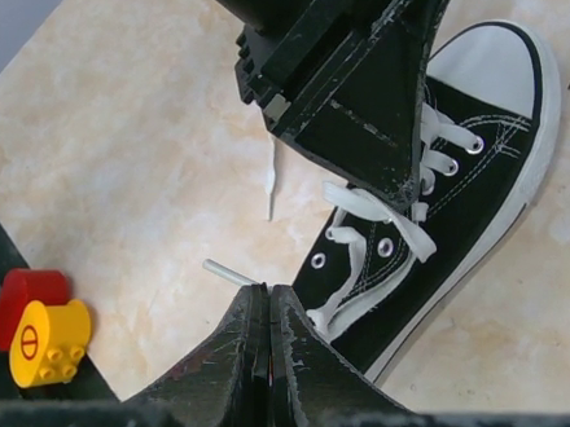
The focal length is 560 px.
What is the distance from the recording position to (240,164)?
15.60 inches

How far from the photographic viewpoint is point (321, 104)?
0.692 feet

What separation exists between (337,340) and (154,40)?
1.114ft

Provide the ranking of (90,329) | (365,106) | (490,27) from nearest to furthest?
(365,106) → (490,27) → (90,329)

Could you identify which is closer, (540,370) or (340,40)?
(340,40)

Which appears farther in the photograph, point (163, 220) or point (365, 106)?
point (163, 220)

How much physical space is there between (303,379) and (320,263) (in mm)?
216

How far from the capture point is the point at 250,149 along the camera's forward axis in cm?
39.8

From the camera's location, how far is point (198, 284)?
14.63 inches

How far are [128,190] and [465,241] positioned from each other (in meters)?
0.266

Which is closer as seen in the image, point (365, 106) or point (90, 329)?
point (365, 106)

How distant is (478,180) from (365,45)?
0.382 ft

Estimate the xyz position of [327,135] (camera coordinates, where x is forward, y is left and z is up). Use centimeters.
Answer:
(22.9, -1.7, 3.2)

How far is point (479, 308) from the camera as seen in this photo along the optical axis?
0.288 meters

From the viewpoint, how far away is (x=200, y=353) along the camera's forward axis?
96 mm

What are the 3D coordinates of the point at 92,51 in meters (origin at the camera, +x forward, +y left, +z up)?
(0.534, 0.184, 0.155)

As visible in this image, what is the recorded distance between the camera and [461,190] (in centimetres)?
28.8

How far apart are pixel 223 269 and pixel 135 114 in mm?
181

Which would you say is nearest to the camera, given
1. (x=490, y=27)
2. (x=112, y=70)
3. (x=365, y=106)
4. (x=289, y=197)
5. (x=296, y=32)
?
(x=296, y=32)

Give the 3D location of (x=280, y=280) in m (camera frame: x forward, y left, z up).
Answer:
(0.346, 0.003, -0.041)

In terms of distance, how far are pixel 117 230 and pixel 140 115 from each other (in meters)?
0.103

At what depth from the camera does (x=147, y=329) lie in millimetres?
376

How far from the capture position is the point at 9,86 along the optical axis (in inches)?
22.68
